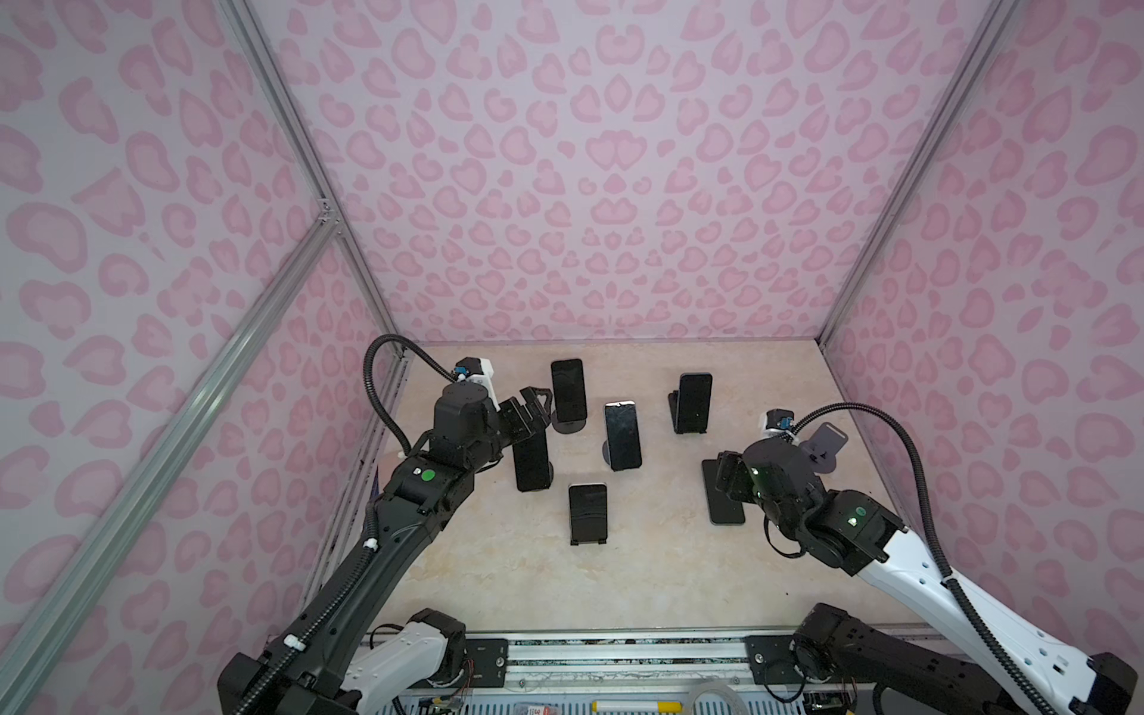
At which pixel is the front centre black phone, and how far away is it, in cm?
(586, 523), 83.9 cm
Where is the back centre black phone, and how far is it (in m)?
(567, 373), 0.970 m
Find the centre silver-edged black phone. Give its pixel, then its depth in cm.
(624, 442), 95.8 cm
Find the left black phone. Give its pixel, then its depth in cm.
(531, 459), 90.9 cm
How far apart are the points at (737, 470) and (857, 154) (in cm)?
70.8
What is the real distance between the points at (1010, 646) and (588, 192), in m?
0.93
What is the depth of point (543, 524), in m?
0.91
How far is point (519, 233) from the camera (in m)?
1.01
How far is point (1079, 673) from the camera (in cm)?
40.0
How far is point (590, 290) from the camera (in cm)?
113.5
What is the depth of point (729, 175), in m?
0.93
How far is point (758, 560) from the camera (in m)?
0.86
